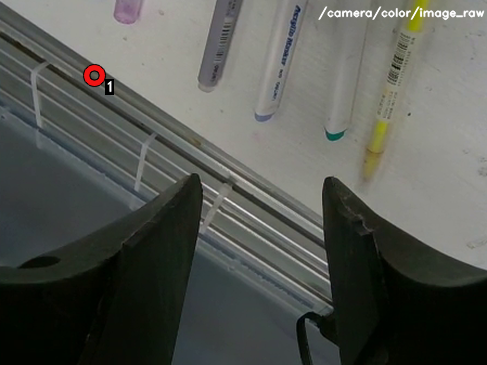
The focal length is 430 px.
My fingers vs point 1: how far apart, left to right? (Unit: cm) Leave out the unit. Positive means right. -12.5
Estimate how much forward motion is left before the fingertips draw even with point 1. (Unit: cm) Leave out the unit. 14.1
